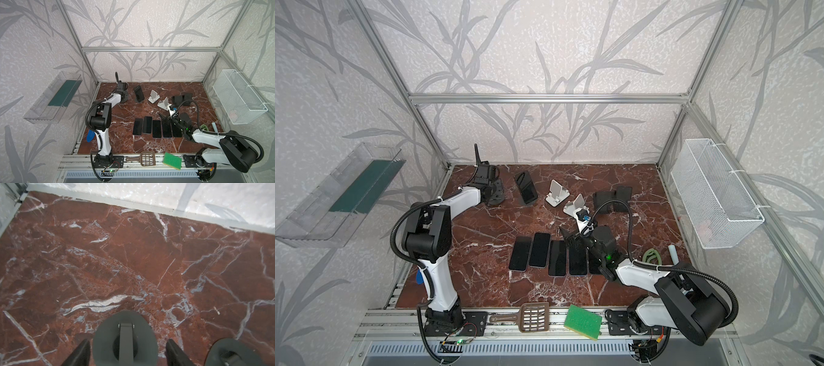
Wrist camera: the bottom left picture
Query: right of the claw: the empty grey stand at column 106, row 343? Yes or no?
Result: No
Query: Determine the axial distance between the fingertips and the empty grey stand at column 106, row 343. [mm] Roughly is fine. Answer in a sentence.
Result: The approach-axis offset between the TCP and the empty grey stand at column 106, row 343 is 39 millimetres.
